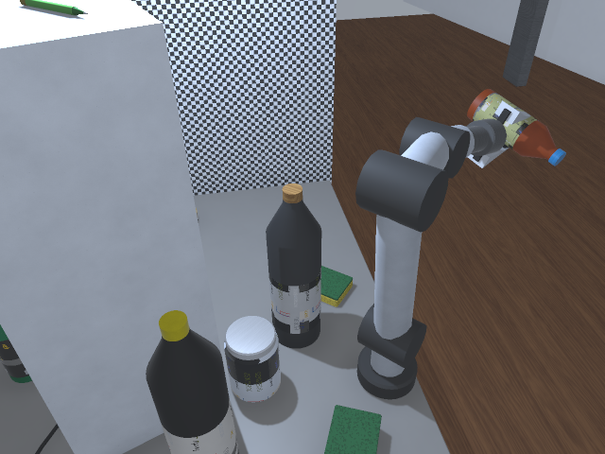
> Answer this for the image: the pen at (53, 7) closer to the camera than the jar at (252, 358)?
Yes.
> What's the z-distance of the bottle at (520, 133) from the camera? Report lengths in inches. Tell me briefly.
Somewhere near 35.8 inches.
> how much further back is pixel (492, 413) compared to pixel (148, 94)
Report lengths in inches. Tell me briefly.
40.9 inches, approximately.
